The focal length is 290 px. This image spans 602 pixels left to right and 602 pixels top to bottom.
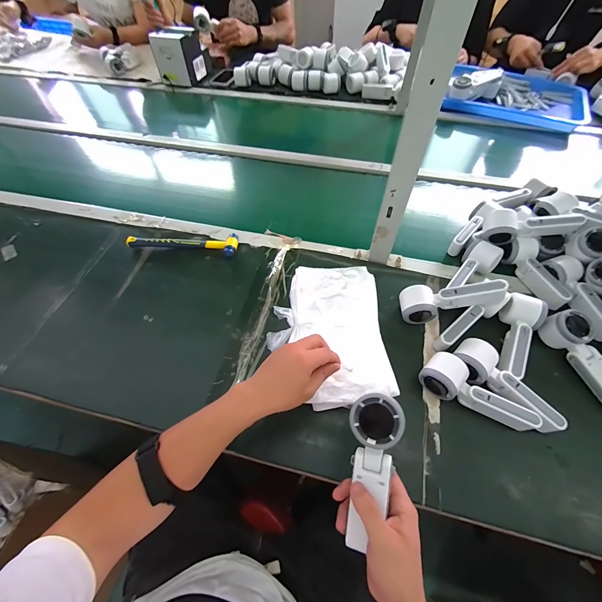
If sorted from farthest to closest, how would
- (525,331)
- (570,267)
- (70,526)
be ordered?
1. (570,267)
2. (525,331)
3. (70,526)

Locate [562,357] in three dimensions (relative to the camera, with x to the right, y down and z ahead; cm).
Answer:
(45.6, 9.8, 50.9)

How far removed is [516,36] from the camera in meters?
1.081

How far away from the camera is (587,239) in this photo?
1.755 ft

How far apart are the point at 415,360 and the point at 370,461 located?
0.232 m

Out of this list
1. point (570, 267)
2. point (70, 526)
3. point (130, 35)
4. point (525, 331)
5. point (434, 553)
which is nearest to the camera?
point (70, 526)

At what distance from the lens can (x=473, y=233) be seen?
2.062 ft

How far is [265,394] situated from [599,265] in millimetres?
616

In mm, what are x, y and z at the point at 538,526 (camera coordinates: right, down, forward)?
(321, 304, 394)

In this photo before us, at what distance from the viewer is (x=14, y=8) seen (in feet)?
4.262

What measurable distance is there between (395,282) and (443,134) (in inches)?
31.91

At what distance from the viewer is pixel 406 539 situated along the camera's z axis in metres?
0.295

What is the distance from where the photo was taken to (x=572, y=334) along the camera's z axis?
1.563ft

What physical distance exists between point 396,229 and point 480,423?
361 mm

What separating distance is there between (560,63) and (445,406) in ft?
4.344

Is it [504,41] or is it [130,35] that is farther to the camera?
[130,35]

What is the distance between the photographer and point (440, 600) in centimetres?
93.4

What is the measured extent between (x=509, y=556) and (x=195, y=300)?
120.9 cm

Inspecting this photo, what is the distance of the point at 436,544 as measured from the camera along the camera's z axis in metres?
0.892

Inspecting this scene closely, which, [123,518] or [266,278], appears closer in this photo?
[123,518]

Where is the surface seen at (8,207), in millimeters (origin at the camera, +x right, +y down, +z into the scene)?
(-750, -241, 751)

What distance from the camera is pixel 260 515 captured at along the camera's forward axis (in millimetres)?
616

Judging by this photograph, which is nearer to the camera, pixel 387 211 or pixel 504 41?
pixel 387 211
